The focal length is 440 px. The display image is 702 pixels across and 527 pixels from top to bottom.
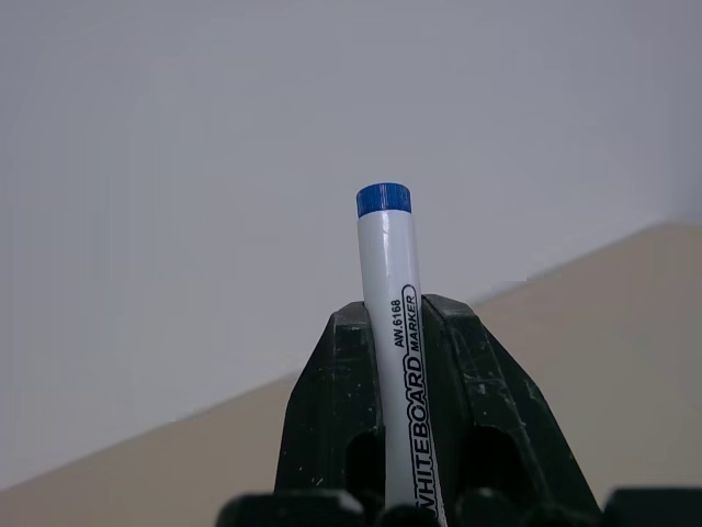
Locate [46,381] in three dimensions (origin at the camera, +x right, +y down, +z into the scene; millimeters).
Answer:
(-354, 134, 493)

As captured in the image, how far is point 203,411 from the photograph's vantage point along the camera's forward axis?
528mm

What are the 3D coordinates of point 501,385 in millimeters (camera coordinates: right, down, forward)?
(23, 18, 65)

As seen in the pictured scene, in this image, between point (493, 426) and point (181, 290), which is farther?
point (181, 290)

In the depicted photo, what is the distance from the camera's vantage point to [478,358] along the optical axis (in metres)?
0.069

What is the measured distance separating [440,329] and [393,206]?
0.115ft

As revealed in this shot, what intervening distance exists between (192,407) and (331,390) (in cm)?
54.2

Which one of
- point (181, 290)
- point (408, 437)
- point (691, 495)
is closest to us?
point (691, 495)

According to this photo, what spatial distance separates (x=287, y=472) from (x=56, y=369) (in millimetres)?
555

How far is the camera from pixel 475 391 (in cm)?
6.4

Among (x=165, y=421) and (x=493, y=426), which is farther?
(x=165, y=421)

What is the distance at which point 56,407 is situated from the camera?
0.500m

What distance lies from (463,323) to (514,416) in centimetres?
2.0

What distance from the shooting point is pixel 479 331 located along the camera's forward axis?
7.6 centimetres

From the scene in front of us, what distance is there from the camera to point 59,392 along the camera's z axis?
49.9 centimetres

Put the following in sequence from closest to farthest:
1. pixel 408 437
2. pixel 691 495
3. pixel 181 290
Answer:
pixel 691 495 < pixel 408 437 < pixel 181 290

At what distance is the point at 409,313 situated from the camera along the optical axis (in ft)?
0.304

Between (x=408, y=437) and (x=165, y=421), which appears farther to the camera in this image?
(x=165, y=421)

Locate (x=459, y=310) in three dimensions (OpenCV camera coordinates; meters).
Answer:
(0.021, 0.009, 0.084)

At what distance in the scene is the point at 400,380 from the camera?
0.087m

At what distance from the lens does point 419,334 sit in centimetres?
9.1

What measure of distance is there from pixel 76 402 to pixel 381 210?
55.3 cm
